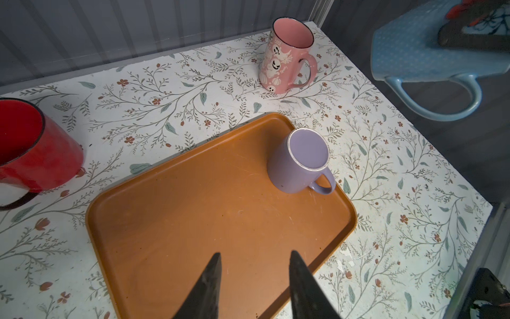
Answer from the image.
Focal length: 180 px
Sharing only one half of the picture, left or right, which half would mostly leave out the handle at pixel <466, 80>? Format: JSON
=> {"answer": "left"}
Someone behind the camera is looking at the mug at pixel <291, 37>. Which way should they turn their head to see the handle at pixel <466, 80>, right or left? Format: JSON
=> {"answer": "right"}
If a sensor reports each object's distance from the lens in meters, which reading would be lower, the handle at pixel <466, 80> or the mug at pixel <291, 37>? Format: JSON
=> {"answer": "the handle"}
